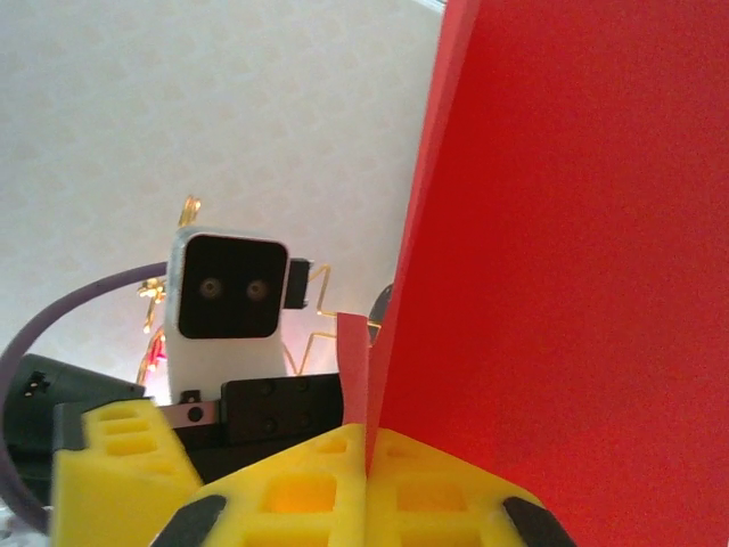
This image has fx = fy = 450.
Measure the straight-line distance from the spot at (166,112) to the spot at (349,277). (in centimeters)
35.9cm.
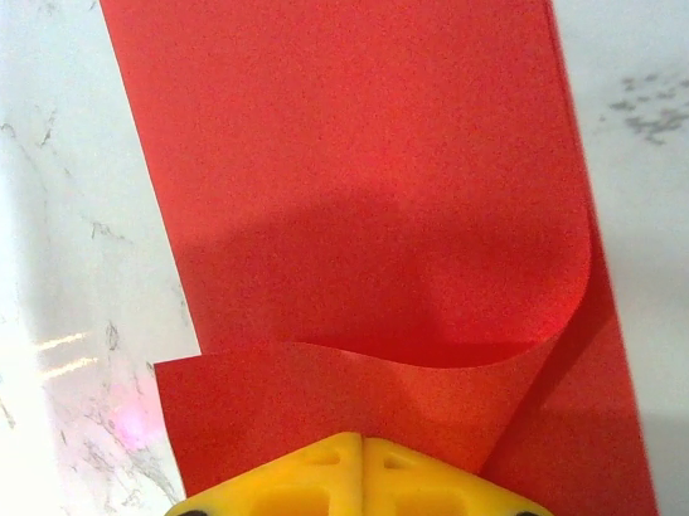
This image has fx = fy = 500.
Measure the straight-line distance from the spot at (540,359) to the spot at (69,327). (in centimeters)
19.4cm.
